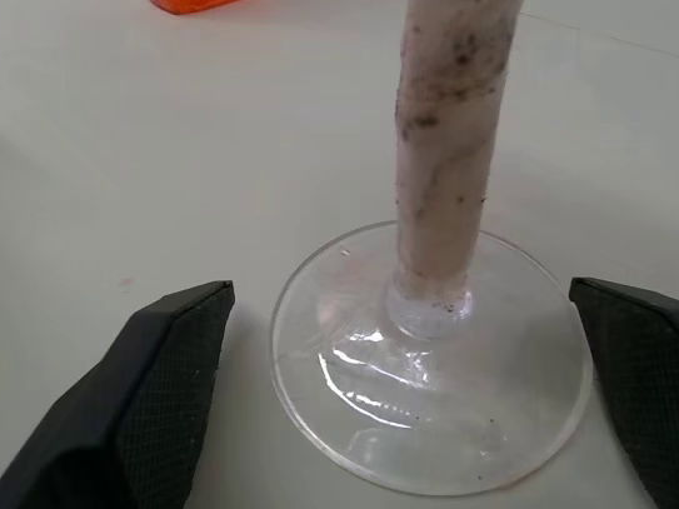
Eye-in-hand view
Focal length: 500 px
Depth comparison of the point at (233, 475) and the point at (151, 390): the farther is the point at (233, 475).
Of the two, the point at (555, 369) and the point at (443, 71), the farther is the point at (555, 369).
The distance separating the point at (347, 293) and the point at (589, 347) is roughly 5.2cm.
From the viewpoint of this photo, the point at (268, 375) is 10.4cm away.
